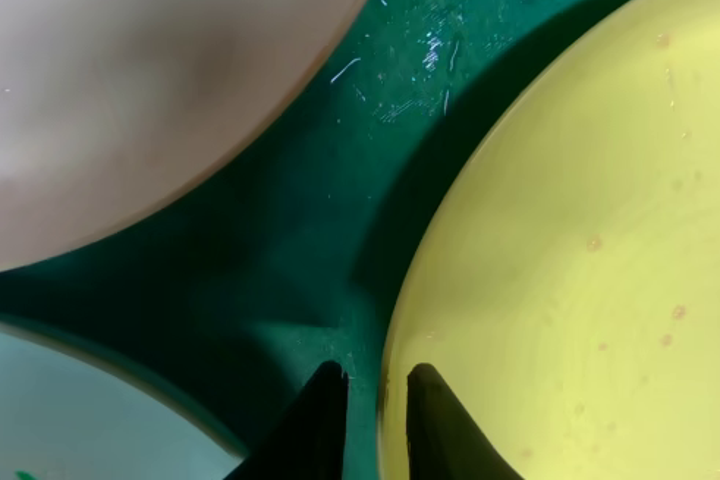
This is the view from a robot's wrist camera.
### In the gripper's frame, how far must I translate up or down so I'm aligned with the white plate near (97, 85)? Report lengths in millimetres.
Up: 55 millimetres.

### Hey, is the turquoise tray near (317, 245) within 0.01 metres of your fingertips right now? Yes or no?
No.

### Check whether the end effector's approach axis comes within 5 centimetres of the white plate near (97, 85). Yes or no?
No.

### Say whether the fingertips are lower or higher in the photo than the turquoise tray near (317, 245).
Lower.

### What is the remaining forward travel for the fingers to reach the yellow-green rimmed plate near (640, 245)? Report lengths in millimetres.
30 millimetres.

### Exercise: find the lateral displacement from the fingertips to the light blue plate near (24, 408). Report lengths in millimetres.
Left: 73 millimetres.

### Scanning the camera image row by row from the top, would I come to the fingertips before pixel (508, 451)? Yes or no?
Yes.

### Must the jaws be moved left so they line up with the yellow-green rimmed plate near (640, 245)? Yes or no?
No.

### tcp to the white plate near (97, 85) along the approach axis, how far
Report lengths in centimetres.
2.1 centimetres.

